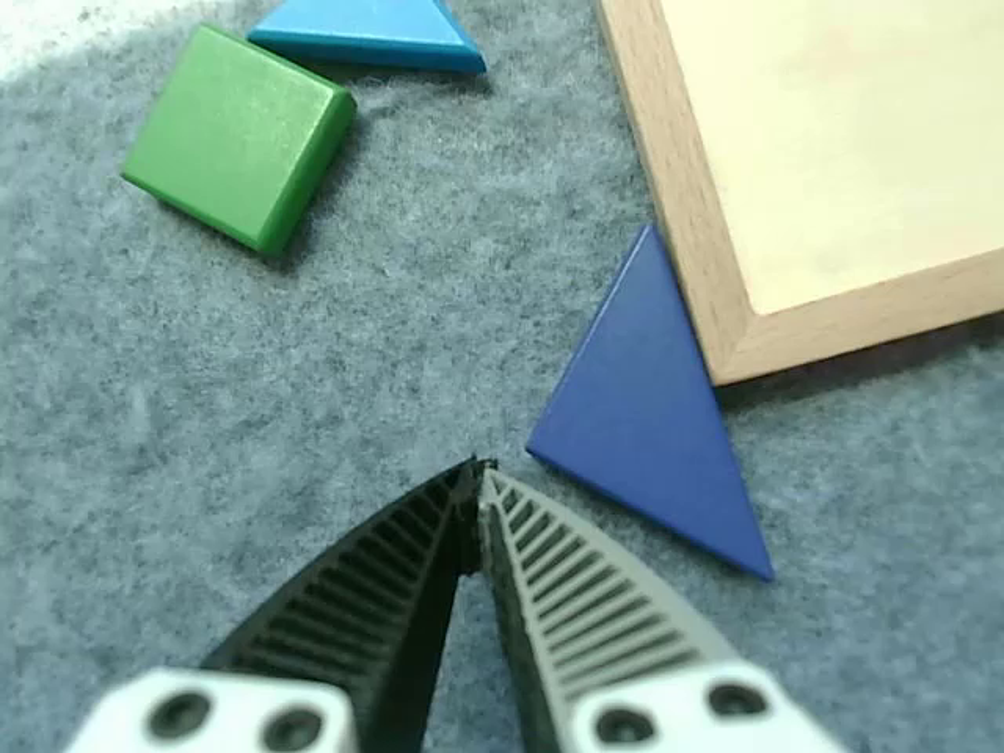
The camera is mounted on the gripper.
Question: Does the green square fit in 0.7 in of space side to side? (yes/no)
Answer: No.

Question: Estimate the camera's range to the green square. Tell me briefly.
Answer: Somewhere near 5.4 in.

